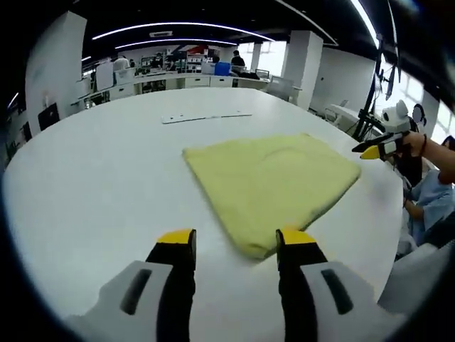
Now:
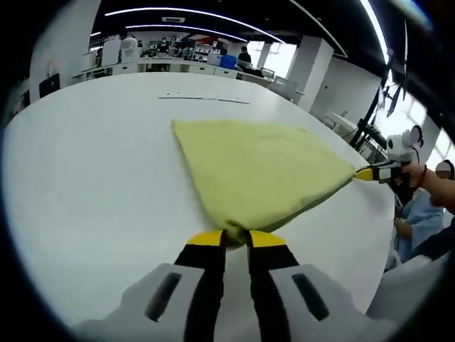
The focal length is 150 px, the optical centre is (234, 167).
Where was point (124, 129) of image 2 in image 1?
[137, 165]
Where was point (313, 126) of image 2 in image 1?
[316, 127]
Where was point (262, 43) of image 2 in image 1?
[252, 44]
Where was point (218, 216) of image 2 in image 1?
[242, 241]
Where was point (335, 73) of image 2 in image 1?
[328, 63]
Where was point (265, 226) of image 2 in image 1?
hidden
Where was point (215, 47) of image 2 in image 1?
[206, 55]
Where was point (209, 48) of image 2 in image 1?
[201, 56]
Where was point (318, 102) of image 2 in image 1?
[316, 95]
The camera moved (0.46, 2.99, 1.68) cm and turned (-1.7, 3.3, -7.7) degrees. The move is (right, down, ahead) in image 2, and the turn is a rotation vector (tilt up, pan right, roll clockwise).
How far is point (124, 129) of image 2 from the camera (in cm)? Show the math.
In image 1: (137, 165)
Lens distortion: too large to triangulate
Depth by eye ≈ 19.7 cm
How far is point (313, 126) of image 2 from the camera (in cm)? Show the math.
In image 1: (316, 127)
Lens distortion: too large to triangulate
Depth by eye ≈ 51.4 cm
